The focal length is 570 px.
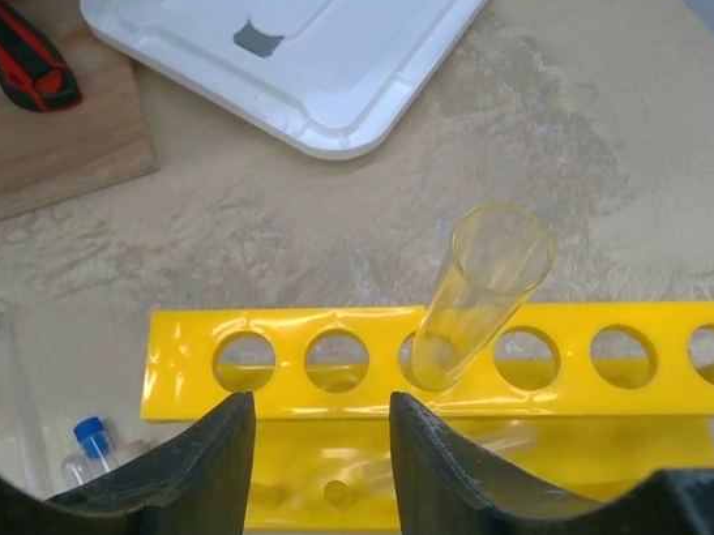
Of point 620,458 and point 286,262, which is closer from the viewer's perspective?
point 620,458

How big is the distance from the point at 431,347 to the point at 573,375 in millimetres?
62

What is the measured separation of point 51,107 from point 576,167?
310 millimetres

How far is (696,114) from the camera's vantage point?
34.2 centimetres

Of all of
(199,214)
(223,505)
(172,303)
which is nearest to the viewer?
(223,505)

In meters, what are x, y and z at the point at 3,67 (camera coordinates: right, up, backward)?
(-0.212, 0.120, -0.325)

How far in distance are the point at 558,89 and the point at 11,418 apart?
0.357 m

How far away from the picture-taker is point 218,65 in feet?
1.094

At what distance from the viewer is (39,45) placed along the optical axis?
0.331 metres

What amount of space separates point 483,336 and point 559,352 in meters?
0.071

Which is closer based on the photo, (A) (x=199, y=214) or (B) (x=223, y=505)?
(B) (x=223, y=505)

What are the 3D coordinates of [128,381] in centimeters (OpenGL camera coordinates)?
(-11.6, -5.8, -28.1)

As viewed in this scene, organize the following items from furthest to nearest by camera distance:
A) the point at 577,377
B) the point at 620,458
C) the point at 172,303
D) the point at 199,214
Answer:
the point at 199,214
the point at 172,303
the point at 620,458
the point at 577,377

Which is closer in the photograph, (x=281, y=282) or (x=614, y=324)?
(x=614, y=324)

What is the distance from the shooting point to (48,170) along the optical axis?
1.041 ft

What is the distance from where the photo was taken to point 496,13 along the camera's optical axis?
37.6cm

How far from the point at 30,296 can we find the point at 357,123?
204mm

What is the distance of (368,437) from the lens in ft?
0.827

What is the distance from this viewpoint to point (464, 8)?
360mm

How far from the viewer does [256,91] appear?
0.326 m

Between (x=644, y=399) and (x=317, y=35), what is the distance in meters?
0.281

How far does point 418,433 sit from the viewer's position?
0.351 ft

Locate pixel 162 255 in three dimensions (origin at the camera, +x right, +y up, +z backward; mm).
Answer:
(-108, 7, -309)
